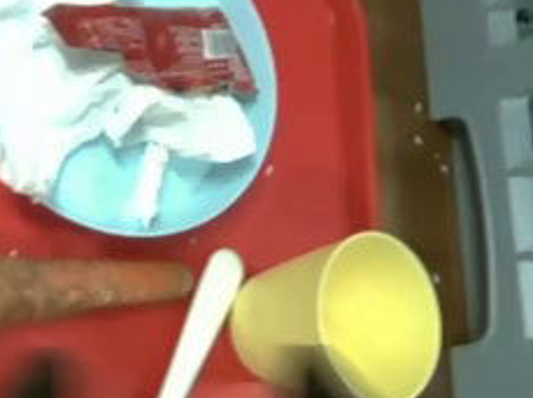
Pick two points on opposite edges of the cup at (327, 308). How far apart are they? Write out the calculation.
True size ≈ 9.9 cm
Endpoints: (239, 288), (442, 334)
Size in the image = √((442 − 239)² + (334 − 288)²) = 208 px
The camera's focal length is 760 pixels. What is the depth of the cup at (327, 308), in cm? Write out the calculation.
Depth = focal length × true size ÷ size in the image = 760 × 9.9 ÷ 208 = 36.2 cm
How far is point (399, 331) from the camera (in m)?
0.363
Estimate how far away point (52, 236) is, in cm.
36.0
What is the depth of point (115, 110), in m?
0.372
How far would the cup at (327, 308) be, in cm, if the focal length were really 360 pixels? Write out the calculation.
Depth = focal length × true size ÷ size in the image = 360 × 9.9 ÷ 208 = 17.1 cm
